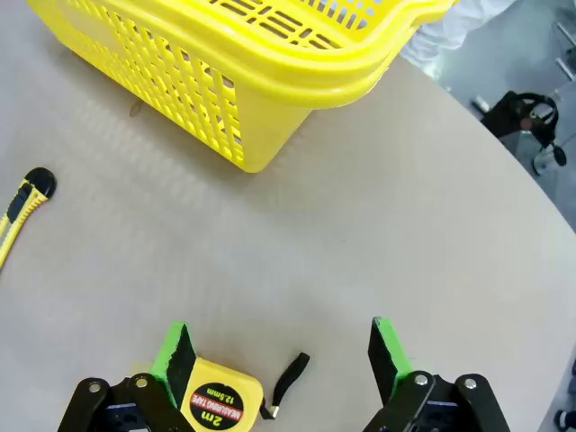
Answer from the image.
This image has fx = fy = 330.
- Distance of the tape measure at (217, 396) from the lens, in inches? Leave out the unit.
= 8.1
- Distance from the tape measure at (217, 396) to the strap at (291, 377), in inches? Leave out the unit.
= 2.3
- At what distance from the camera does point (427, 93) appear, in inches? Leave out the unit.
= 12.4
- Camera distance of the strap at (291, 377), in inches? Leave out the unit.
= 9.2
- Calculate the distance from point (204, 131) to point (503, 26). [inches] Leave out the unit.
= 111.1
